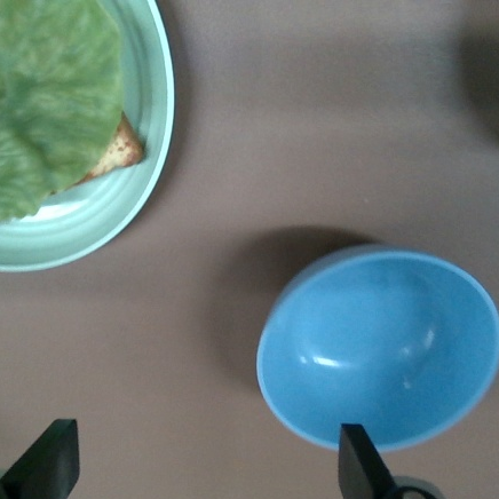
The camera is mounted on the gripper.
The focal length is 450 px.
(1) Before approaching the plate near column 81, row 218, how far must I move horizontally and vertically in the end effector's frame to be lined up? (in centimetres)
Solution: 8.2 to the left and 9.0 up
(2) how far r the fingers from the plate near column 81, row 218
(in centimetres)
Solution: 16.1
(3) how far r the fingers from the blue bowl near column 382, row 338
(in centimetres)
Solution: 16.6
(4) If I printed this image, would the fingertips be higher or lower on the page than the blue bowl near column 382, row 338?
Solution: lower
